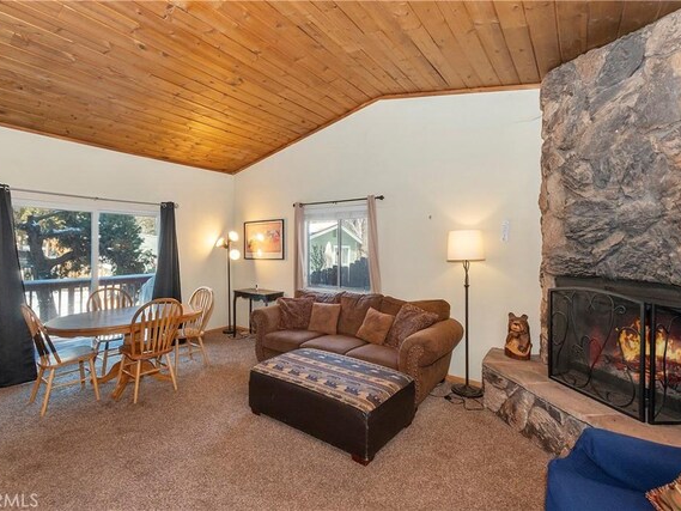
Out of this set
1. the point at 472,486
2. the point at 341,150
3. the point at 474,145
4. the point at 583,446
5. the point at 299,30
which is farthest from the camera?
the point at 341,150

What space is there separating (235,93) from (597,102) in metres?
3.09

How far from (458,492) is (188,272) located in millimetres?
4476

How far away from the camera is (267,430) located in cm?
269

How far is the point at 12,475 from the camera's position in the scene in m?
2.10

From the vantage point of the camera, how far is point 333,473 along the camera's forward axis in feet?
7.24

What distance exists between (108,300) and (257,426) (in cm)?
247

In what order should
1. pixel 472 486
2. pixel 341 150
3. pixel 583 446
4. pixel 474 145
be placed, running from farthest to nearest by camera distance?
pixel 341 150, pixel 474 145, pixel 472 486, pixel 583 446

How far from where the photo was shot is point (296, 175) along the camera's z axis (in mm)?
5037

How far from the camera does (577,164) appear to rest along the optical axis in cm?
268

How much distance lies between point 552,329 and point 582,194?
1061 mm

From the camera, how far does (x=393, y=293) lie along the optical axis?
4.16 meters

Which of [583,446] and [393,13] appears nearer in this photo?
[583,446]

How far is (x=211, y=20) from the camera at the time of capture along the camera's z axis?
2.51m

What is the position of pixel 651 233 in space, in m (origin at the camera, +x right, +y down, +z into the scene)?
(1.91, -0.13, 2.27)

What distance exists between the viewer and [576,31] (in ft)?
8.12

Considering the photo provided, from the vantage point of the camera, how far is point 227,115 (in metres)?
4.01

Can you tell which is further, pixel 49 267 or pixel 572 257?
pixel 49 267

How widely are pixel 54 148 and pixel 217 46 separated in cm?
247

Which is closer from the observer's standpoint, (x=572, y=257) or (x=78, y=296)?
(x=572, y=257)

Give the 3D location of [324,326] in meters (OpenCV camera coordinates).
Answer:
(-0.18, 0.79, 3.97)

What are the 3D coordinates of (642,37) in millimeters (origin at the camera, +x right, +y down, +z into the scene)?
(1853, -1341, 2274)

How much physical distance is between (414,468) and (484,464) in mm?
453
